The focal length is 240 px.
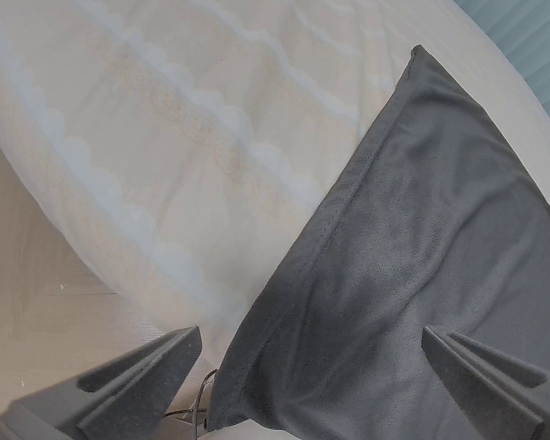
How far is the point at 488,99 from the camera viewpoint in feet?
0.992

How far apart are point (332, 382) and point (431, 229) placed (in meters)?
0.120

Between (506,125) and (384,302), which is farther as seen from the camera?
(506,125)

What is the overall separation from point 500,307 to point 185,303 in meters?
0.260

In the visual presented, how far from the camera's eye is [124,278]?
0.381 feet

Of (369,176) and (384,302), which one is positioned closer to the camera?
(384,302)

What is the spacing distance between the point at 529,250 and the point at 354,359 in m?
0.296

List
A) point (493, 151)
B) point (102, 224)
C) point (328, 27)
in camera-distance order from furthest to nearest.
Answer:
point (493, 151) → point (328, 27) → point (102, 224)

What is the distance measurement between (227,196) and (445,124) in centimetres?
23.2

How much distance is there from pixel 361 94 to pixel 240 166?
12.5 centimetres

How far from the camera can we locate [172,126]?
4.93 inches

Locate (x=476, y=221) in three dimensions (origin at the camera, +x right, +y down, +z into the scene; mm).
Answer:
(184, 3, 176)

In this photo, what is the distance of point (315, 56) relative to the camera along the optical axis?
174 mm

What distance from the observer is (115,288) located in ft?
0.402

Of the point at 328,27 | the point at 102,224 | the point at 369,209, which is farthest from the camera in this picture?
the point at 328,27

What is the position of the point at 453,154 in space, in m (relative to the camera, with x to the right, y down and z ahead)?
(0.172, -0.064, 0.190)

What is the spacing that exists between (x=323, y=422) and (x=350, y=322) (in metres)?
0.061

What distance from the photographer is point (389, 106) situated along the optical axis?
0.569 feet

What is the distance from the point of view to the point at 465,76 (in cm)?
29.2

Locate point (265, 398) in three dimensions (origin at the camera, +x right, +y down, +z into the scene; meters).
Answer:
(-0.007, 0.090, 0.106)

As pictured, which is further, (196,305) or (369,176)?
(369,176)

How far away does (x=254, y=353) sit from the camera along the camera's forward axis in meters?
0.109

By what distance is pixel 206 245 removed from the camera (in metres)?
0.116
